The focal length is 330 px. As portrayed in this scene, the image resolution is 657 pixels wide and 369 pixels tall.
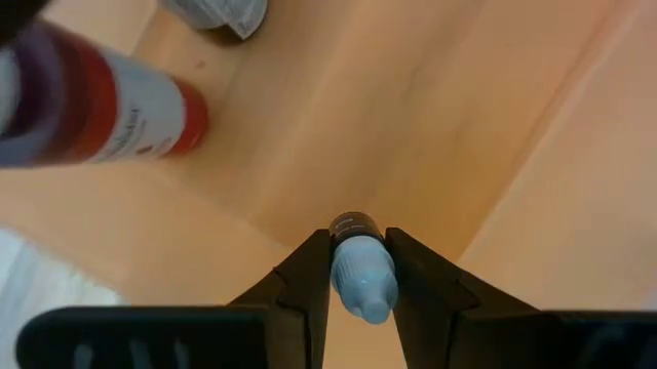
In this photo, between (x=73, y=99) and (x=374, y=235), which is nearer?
(x=73, y=99)

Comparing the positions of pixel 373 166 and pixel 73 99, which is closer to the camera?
pixel 73 99

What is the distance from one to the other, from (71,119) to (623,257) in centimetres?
20.1

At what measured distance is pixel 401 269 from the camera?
8.5 centimetres

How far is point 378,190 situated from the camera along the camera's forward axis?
14.4 centimetres

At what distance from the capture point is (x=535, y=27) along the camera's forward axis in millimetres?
132

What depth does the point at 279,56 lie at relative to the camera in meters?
0.139

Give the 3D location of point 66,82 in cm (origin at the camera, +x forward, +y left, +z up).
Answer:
(6.9, 5.5, 2.2)

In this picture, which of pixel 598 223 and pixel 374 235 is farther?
pixel 598 223

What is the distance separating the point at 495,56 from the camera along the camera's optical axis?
0.135 m

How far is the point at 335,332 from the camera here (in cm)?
15.4

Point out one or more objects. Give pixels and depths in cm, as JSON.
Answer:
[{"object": "red-labelled bottle", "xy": [103, 108], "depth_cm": 7.9}, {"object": "small blue-capped bottle", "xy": [360, 279], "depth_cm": 8.0}]

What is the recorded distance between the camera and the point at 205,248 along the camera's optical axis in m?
0.152

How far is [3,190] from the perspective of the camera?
153 millimetres

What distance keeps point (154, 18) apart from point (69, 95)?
0.294ft

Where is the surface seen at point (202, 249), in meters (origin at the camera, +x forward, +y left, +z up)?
(0.152, 0.059, -0.028)

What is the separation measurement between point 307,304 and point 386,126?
9.5cm

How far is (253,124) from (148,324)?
0.386ft
